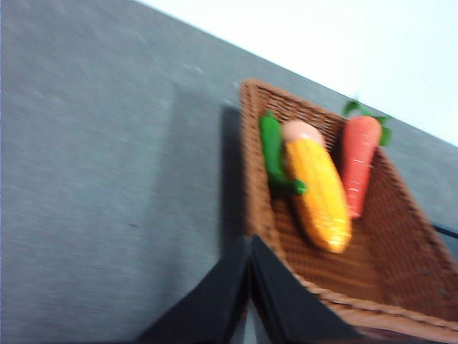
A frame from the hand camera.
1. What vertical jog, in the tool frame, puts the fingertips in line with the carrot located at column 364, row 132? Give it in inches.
down by 1.7 inches
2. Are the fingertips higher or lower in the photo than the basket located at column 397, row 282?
higher
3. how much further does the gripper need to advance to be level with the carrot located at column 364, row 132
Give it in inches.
11.7 inches
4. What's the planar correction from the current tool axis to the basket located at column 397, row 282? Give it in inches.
right by 5.2 inches, down by 5.6 inches
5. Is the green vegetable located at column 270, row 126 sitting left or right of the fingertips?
right
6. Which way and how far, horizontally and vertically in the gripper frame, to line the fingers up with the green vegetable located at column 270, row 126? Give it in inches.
right by 0.9 inches, down by 1.1 inches
